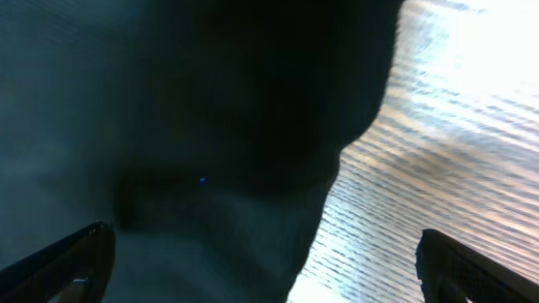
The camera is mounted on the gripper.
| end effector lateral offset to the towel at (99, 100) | Left by 58mm |
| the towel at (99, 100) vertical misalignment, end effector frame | Up by 32mm |
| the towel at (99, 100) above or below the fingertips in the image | Above |
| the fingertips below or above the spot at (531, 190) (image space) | Below |
